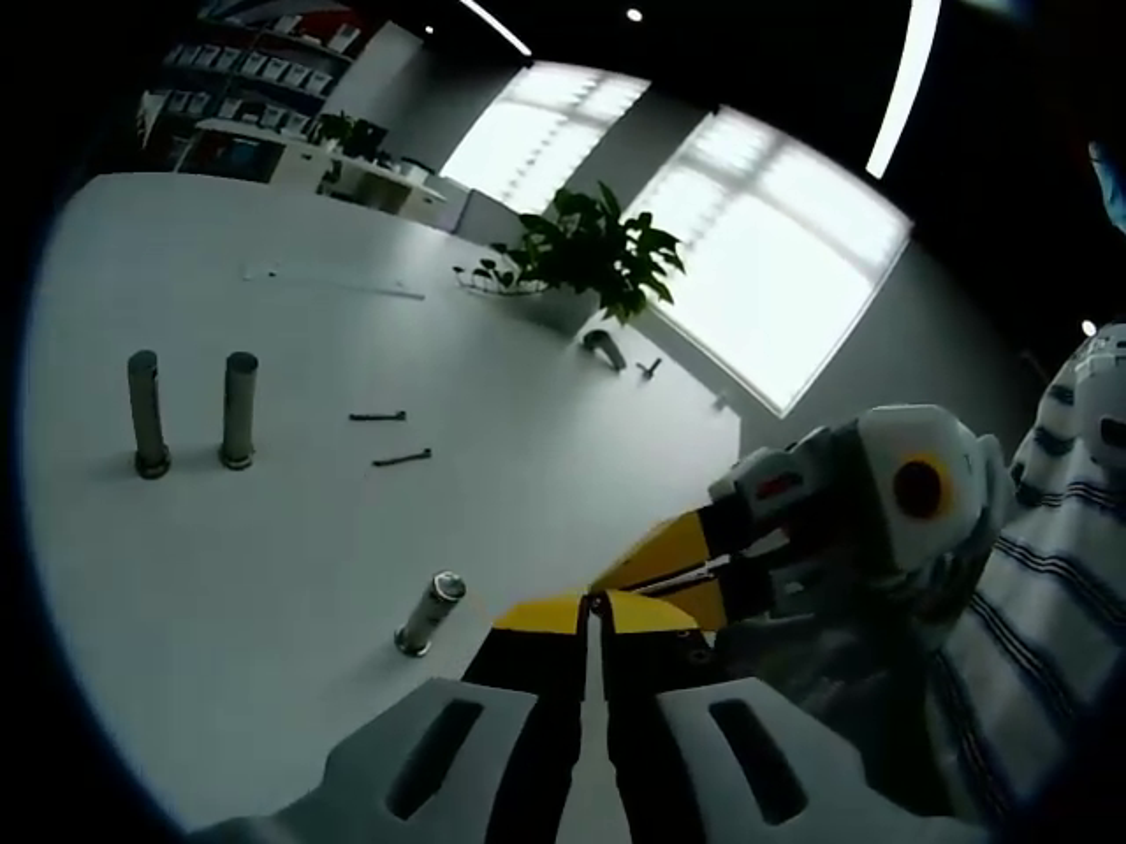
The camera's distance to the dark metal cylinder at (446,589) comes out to 12.1 cm.
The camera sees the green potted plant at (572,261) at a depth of 78.0 cm.
